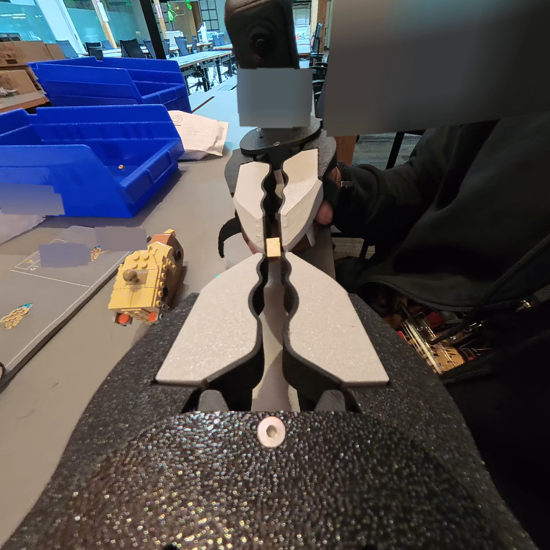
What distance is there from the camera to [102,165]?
27.6 cm

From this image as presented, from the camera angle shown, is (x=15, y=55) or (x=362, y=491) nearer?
(x=362, y=491)

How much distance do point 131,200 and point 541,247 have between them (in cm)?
41.8

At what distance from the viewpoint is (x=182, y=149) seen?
44.3 centimetres

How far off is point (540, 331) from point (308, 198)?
0.182 metres

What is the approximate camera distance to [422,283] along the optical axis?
0.809 feet

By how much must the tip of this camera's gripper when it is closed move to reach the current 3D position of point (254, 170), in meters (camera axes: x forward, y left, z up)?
(0.041, 0.016, 0.072)

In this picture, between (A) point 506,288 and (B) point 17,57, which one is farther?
(B) point 17,57

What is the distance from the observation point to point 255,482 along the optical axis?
42 millimetres

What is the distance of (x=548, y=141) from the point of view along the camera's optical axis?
163mm

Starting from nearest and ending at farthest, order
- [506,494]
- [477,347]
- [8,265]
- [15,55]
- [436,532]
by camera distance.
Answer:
[436,532], [506,494], [477,347], [8,265], [15,55]

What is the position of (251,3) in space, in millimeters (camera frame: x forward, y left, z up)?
(144, 14, 169)

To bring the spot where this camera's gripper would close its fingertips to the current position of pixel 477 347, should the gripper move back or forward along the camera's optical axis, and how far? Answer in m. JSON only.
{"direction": "forward", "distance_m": 0.066}

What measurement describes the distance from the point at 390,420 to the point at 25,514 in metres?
0.211

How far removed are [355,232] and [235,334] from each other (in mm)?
305

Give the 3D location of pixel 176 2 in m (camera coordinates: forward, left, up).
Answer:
(4.993, 2.129, 5.897)

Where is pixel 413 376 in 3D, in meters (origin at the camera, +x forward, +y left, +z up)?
(0.064, -0.039, -0.028)

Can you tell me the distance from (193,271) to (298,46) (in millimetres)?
5396

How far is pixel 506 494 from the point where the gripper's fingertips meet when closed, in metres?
0.240

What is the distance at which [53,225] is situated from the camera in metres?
0.337

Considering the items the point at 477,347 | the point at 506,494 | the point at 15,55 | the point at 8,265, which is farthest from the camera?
the point at 15,55

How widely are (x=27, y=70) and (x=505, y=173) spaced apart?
2991 millimetres

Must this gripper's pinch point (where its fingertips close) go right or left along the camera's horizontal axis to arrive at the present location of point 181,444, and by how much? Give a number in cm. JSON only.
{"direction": "left", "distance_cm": 1.8}

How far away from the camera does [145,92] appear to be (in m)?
0.693

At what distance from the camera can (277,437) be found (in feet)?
0.168

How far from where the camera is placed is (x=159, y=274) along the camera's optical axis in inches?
7.47

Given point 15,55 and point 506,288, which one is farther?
point 15,55
